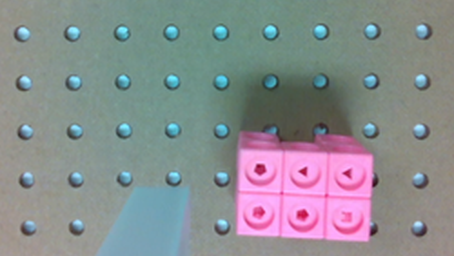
Please work out how wide the pink block at (304, 211) is. Roughly is fine.
=> 2 centimeters.
the depth at the pink block at (304, 211)?
1. 14 centimeters
2. 4 centimeters
3. 25 centimeters
4. 8 centimeters
=> 3
